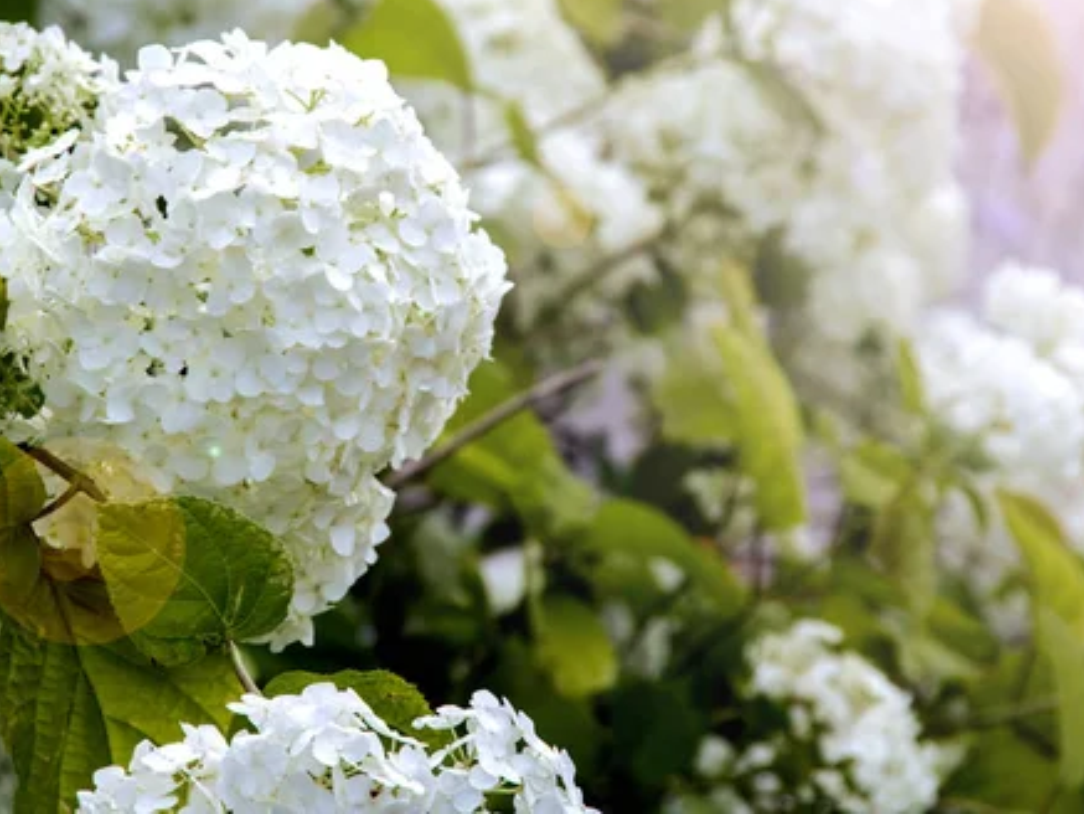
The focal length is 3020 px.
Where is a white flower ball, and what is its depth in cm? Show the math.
Pixel: (249, 291)
Edges: (120, 93), (388, 505)
Size in the image = √((388 - 120)² + (505 - 93)²) = 491 px
Physical size ≈ 15.4 cm
Depth = focal length · physical size / size in the image = 3020 · 15.4 / 491 = 94.7 cm
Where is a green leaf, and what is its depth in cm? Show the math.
Pixel: (192, 574)
Edges: (97, 547), (288, 604)
Size in the image = √((288 - 97)² + (604 - 547)²) = 199 px
Physical size ≈ 6.2 cm
Depth = focal length · physical size / size in the image = 3020 · 6.2 / 199 = 94.1 cm
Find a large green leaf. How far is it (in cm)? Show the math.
Pixel: (765, 428)
Edges: (737, 328), (790, 527)
Size in the image = √((790 - 737)² + (527 - 328)²) = 206 px
Physical size ≈ 10.8 cm
Depth = focal length · physical size / size in the image = 3020 · 10.8 / 206 = 158.3 cm
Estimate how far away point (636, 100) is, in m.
1.958
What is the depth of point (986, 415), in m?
1.739
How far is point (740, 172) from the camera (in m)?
1.884
